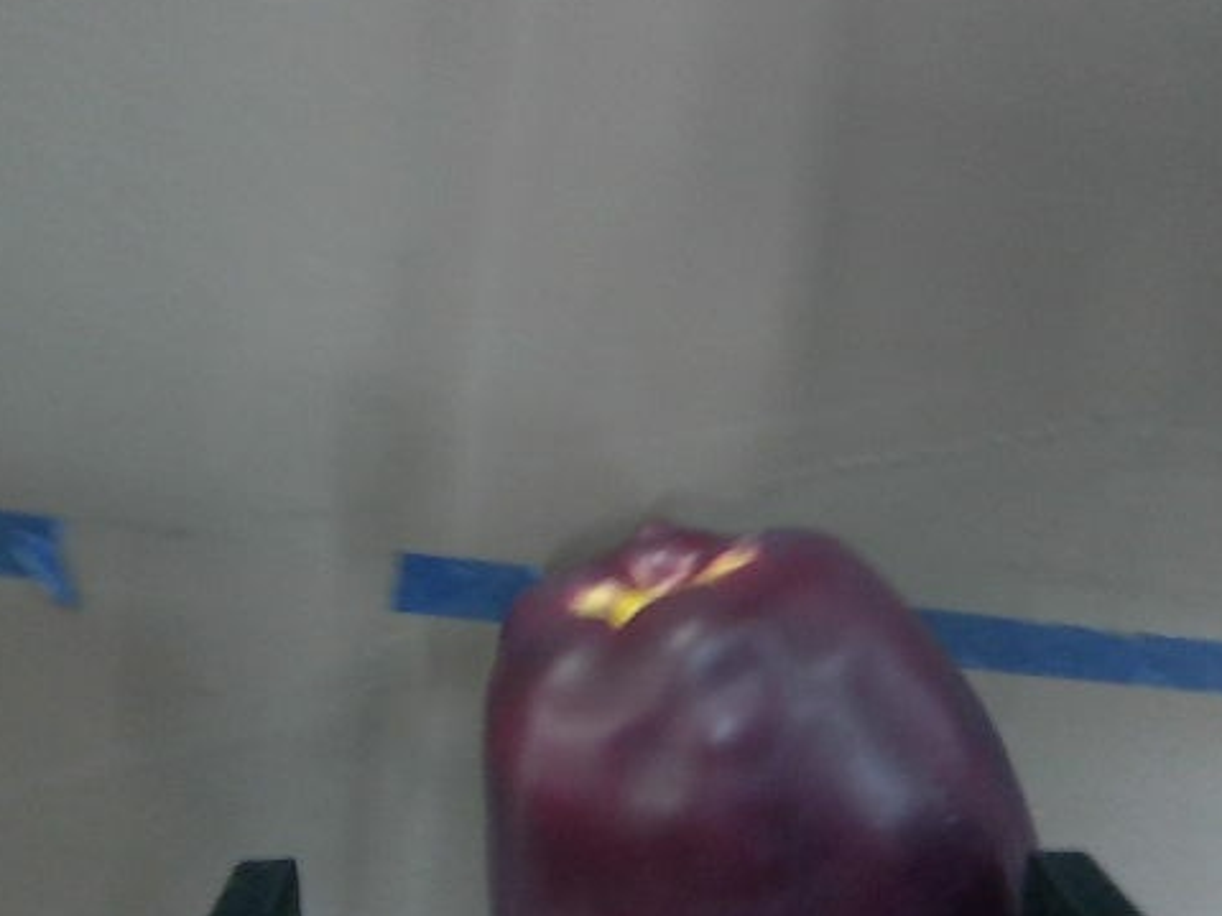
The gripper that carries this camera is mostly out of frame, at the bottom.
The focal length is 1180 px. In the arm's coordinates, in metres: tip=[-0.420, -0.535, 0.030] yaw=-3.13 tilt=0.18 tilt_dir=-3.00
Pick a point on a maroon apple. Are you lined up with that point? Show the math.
Maroon apple: pixel (761, 833)
Spot straight below the gripper: (644, 866)
Offset right in the picture ~ 0.016 m
Offset up in the picture ~ 0.005 m
Picture right, in the arm's axes = (cos(yaw), sin(yaw)) = (cos(-3.13), sin(-3.13)) = (-1.000, -0.012)
Picture up, in the arm's axes = (-sin(yaw), cos(yaw)) = (0.012, -1.000)
Move = offset right * picture right + offset up * picture up = 0.016 * (-1.000, -0.012) + 0.005 * (0.012, -1.000) = (-0.016, -0.005) m
Goal = tip + move = (-0.420, -0.535) + (-0.016, -0.005) = (-0.436, -0.540) m
Distance to move = sqrt((-0.016)**2 + (-0.005)**2) = 0.017 m
Lined up (within 0.02 m)? 0.017 < 0.02, so yes
